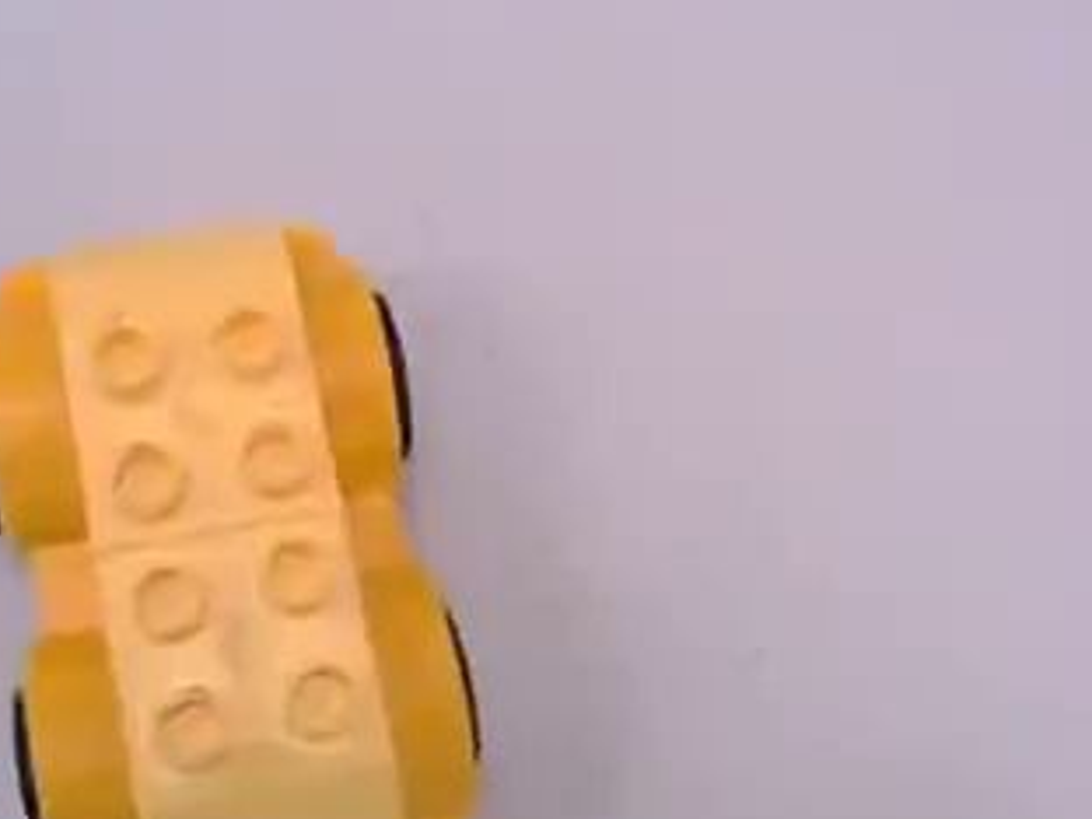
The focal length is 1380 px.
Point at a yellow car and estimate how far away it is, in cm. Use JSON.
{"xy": [250, 638], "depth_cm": 17.0}
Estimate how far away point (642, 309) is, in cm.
23.7
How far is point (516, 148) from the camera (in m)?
0.241
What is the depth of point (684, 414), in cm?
23.4
